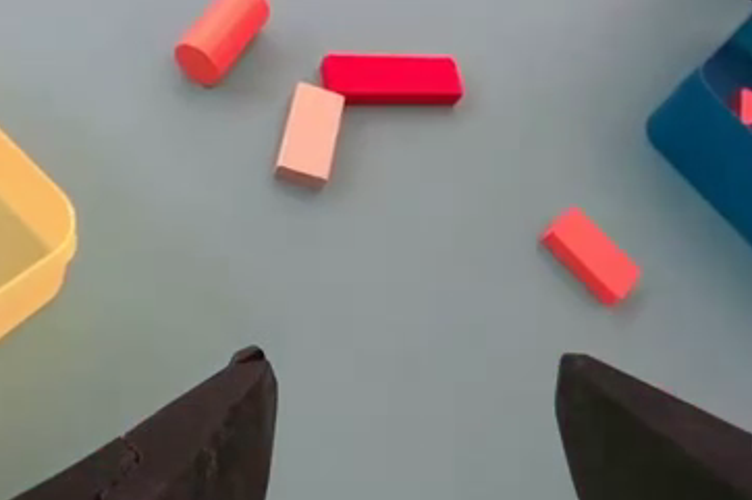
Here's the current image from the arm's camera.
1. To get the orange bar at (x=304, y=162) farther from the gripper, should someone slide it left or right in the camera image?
Left.
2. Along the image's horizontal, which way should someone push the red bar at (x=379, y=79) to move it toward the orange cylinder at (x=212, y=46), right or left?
Left.
